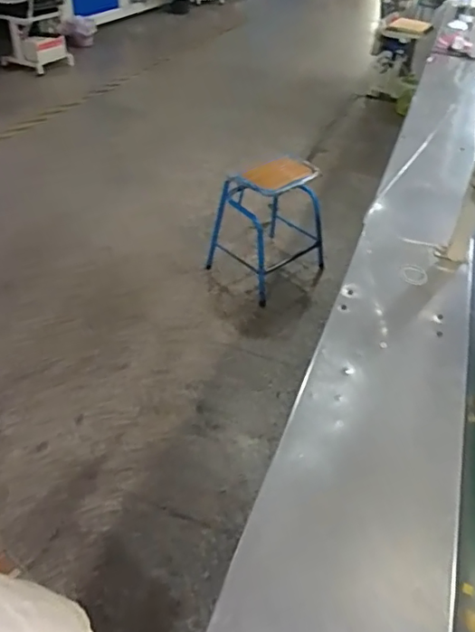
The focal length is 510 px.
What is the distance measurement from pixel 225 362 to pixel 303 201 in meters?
1.00

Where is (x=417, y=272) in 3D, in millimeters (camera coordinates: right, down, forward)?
(396, -101, 1095)

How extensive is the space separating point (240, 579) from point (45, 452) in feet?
3.23

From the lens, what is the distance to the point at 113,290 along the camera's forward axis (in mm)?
1993

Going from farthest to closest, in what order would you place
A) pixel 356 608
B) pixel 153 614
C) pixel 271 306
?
1. pixel 271 306
2. pixel 153 614
3. pixel 356 608

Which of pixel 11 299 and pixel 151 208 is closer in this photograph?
pixel 11 299

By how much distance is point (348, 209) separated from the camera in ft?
8.01

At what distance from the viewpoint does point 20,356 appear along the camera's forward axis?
5.736ft

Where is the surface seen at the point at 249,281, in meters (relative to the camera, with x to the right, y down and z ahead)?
(0.051, -0.150, 2.004)

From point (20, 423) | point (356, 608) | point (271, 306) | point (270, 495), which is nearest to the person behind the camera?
point (356, 608)

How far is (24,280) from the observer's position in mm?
2007

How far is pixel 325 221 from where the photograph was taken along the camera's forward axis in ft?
7.51

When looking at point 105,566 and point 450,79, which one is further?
point 450,79

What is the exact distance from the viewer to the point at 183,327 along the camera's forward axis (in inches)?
72.78

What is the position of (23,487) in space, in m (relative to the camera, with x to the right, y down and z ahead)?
(-0.544, 0.422, 1.456)

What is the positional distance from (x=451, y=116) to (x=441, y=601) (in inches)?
73.08

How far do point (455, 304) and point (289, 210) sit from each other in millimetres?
1460

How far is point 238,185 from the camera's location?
1.79 m

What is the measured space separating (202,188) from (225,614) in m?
2.03

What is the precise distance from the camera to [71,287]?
2.00 m

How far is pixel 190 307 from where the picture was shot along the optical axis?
6.282 ft

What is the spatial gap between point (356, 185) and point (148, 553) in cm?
195.5

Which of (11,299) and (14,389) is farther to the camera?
(11,299)
